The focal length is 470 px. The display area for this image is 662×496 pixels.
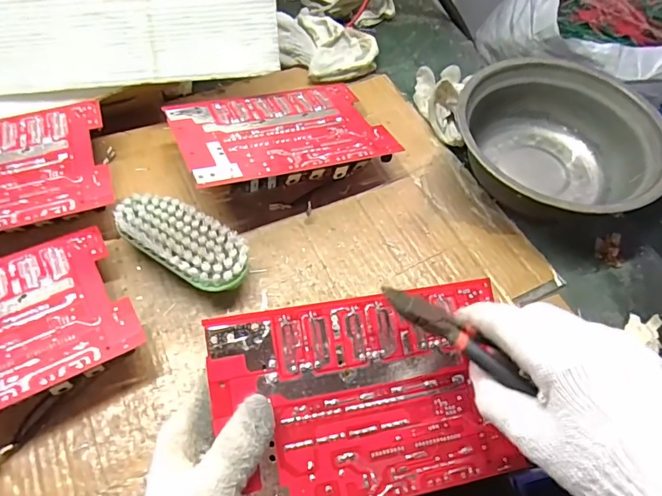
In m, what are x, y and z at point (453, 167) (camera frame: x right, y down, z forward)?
(0.124, -0.081, 0.490)

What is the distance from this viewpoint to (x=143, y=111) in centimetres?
50.6

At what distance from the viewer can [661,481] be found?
0.685ft

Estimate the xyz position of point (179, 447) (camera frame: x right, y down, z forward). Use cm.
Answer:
(-8.8, 11.6, 26.9)

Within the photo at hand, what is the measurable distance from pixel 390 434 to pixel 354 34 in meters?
0.457

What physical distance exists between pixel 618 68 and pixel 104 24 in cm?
73.5

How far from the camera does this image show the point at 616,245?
45.9 centimetres

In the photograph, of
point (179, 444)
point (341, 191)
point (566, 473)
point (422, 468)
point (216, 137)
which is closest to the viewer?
point (566, 473)

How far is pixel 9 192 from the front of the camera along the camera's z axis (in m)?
0.380

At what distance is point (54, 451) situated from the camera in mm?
319

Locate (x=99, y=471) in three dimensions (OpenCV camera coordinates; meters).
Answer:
(-0.159, 0.154, 0.316)

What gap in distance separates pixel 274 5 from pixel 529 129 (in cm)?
29.9

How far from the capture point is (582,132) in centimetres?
51.3

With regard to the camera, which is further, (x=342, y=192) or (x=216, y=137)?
(x=342, y=192)

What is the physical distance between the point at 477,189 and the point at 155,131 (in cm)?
33.8

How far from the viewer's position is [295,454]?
287 millimetres

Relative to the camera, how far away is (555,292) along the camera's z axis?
1.403 ft

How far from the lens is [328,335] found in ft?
0.997

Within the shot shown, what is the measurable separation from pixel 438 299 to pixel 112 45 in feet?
1.204

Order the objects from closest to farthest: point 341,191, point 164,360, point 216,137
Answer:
point 164,360, point 216,137, point 341,191

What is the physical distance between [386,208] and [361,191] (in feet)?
0.108

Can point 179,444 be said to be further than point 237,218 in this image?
No

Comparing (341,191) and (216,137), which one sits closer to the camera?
(216,137)
